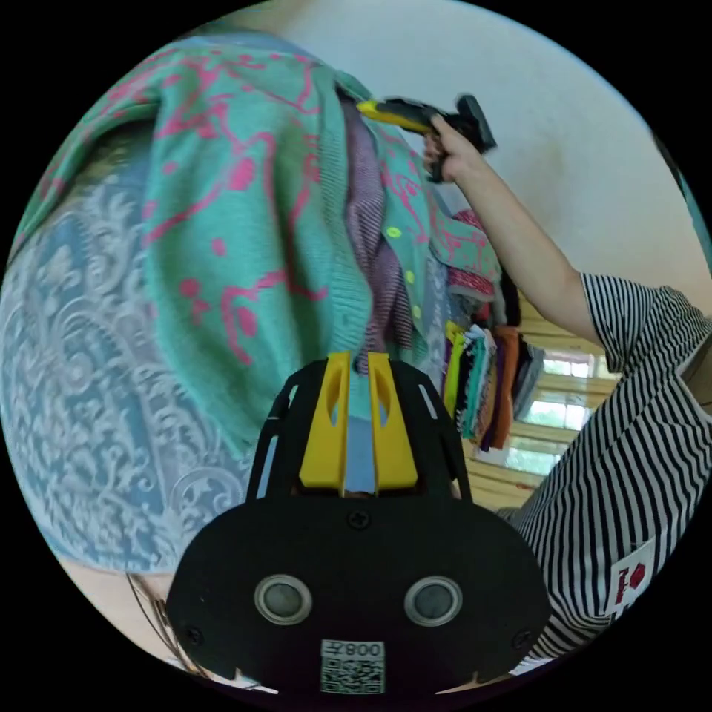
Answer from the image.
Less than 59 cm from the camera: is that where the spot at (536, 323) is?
no
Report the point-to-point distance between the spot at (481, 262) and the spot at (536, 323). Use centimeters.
About 124.7 cm apart.
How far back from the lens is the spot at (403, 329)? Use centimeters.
The spot at (403, 329) sits about 43.0 cm away.
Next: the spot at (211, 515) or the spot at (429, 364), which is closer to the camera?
Closer: the spot at (211, 515)
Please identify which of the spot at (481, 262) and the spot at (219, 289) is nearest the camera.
Closer: the spot at (219, 289)
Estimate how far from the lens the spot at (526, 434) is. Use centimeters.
Around 149.3 cm.
